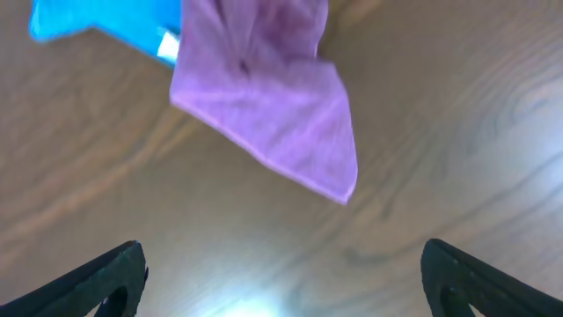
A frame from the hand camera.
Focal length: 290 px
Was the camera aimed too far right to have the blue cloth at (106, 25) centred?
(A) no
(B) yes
B
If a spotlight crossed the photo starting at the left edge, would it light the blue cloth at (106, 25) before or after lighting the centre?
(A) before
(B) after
A
